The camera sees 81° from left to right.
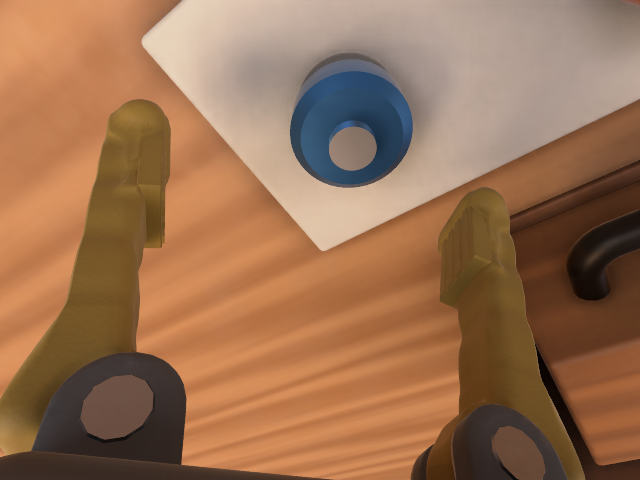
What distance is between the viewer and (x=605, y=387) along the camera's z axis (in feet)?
0.528

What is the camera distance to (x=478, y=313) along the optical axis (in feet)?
0.332

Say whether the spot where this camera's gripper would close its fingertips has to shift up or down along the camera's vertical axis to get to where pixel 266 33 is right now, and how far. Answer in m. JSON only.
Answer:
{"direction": "up", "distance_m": 0.056}

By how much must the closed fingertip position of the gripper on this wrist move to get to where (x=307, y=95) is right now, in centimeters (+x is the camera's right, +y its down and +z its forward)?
(-0.4, -2.7, -0.9)

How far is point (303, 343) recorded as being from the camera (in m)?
0.287

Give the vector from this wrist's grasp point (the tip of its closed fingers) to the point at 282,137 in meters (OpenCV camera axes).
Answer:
(-0.017, -0.024, 0.032)

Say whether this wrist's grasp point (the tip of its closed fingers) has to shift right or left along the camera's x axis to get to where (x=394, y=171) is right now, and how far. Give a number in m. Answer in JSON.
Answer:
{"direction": "right", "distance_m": 0.035}

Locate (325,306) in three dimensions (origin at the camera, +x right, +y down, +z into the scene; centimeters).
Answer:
(0.4, 4.6, 25.9)

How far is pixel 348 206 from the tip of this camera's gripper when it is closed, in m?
0.058

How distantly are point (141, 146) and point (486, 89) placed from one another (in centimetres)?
13.2

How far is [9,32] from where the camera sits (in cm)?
15.2

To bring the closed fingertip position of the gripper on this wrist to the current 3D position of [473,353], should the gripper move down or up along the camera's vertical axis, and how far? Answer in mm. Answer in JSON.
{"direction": "down", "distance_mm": 49}

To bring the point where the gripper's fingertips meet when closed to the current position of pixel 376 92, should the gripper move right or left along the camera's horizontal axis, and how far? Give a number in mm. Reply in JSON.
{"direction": "right", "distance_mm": 18}

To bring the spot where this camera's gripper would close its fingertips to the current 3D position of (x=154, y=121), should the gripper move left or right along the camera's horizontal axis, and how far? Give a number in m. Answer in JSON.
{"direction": "left", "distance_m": 0.048}

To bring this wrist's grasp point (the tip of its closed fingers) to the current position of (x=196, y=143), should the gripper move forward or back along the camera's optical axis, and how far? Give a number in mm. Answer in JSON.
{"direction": "forward", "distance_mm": 48}

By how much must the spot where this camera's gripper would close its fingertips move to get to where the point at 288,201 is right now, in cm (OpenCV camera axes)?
(-1.6, 0.2, 5.4)

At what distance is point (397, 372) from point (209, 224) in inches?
7.89

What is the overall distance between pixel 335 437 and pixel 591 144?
35.1cm

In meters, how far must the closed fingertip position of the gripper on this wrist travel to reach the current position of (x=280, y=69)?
0.051

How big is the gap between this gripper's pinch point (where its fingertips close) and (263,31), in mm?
61
